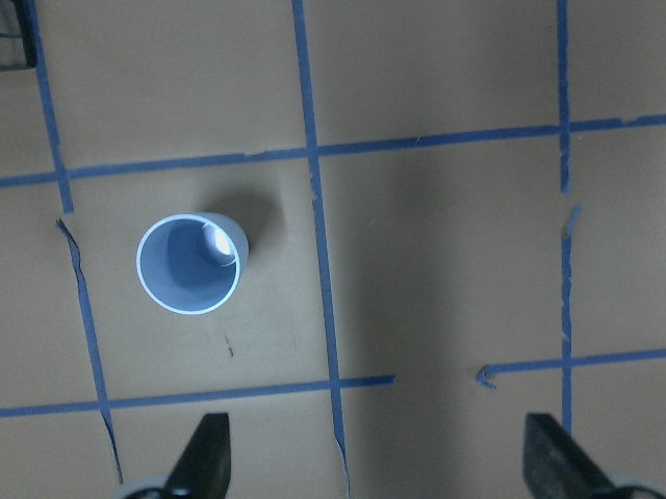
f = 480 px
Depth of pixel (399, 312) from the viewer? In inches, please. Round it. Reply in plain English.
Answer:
Pixel (399, 312) has a depth from the camera of 19 inches.
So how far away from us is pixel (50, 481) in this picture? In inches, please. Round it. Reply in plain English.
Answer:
Pixel (50, 481) has a depth from the camera of 20 inches.
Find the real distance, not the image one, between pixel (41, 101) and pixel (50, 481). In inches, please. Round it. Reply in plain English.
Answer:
The direct distance between pixel (41, 101) and pixel (50, 481) works out to 16 inches.
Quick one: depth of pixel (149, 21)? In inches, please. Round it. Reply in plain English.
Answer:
The camera is separated from pixel (149, 21) by 17 inches.
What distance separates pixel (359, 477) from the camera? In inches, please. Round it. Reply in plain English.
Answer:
The range from the camera to pixel (359, 477) is 20 inches.
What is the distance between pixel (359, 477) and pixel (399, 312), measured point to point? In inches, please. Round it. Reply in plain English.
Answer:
distance from pixel (359, 477) to pixel (399, 312) is roughly 7 inches
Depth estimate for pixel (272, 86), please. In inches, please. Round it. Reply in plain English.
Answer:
The image puts pixel (272, 86) at a depth of 18 inches.
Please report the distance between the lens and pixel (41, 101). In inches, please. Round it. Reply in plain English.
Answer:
Pixel (41, 101) is at a depth of 18 inches.
